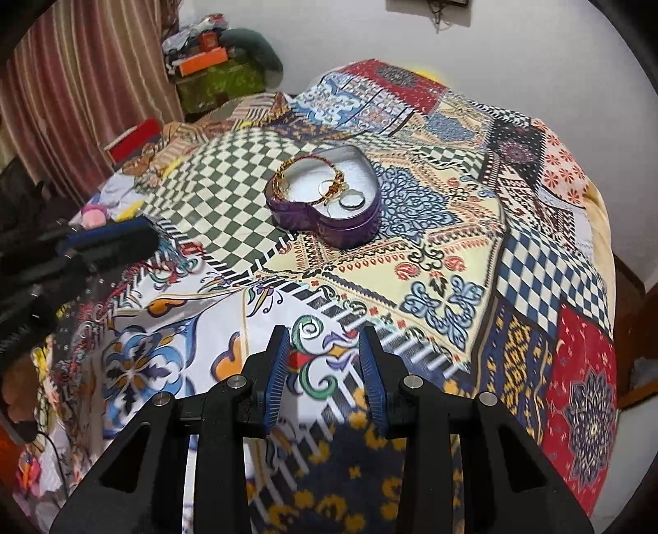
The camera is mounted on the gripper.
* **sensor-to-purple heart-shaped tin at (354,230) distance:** 19 cm
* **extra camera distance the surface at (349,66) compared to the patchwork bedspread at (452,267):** 33 cm
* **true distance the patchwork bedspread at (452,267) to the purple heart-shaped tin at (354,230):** 8 cm
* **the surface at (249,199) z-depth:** 25 cm
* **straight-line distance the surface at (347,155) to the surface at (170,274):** 20 cm
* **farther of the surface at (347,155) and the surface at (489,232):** The surface at (347,155)
